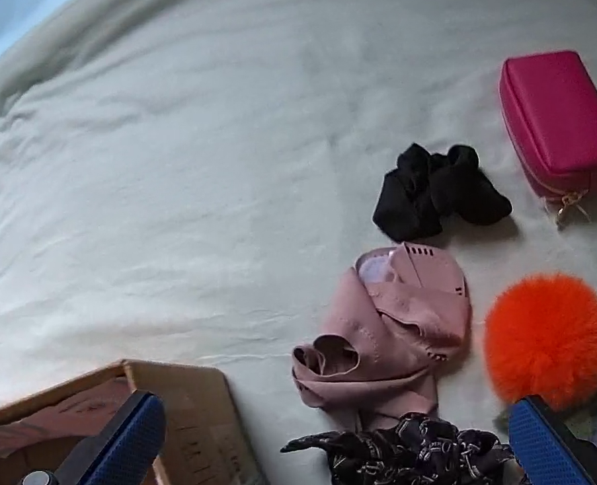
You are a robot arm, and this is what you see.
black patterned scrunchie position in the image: <405, 471>
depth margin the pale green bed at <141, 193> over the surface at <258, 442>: 8.1 centimeters
